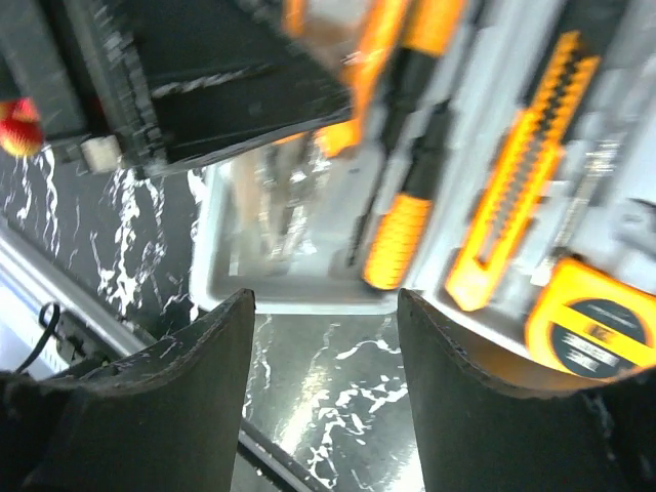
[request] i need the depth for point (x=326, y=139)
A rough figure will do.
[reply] 168 millimetres
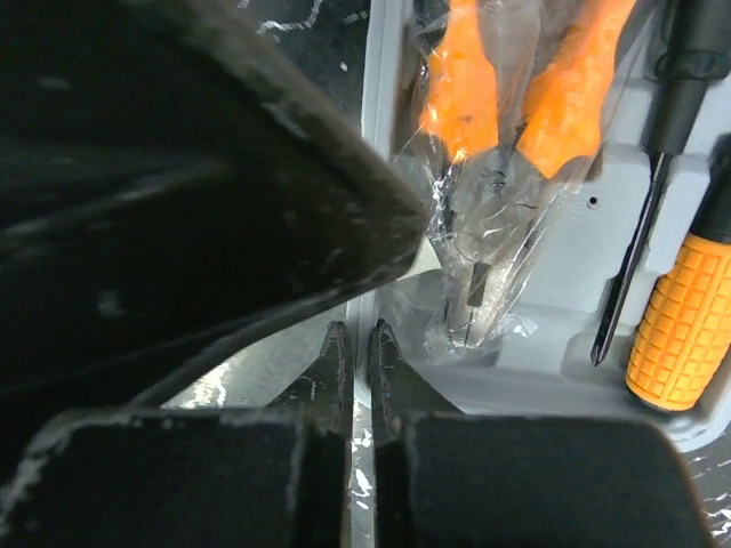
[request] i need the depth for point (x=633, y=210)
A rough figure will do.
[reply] 119 millimetres
